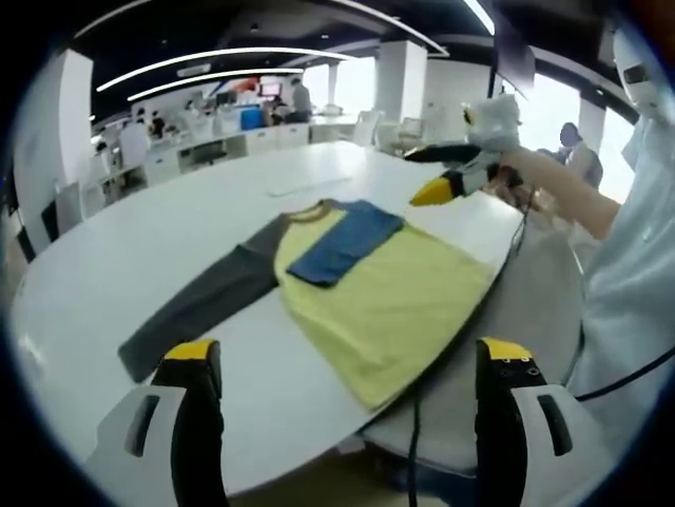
Query: Please determine whether the garment located at (369, 285) is closer to the camera than the blue sleeve located at (343, 241).
A) No
B) Yes
Result: B)
Query: Next: depth of point (321, 147) minus depth of point (321, 177).
A) 0.756 m
B) 0.423 m
Result: B)
Query: Length of the straight line joining point (385, 229) and point (321, 147)?
A) 0.633 m
B) 0.912 m
Result: B)
Query: Less than 0.7 m between the lens and the grey sleeve located at (196, 301)?
A) Yes
B) No
Result: A)
Query: What's the distance to point (385, 229) from the camera position?
A) 0.195 m
B) 0.310 m
C) 0.122 m
D) 0.494 m
Result: D)
Query: Point (422, 302) — depth?
A) 0.559 m
B) 0.336 m
C) 0.930 m
Result: B)
Query: For this photo, is point (514, 354) or point (257, 77) closer to the camera?
A) point (514, 354)
B) point (257, 77)
Result: A)
Query: Estimate the distance between the camera and point (413, 427).
A) 0.182 m
B) 0.098 m
Result: A)
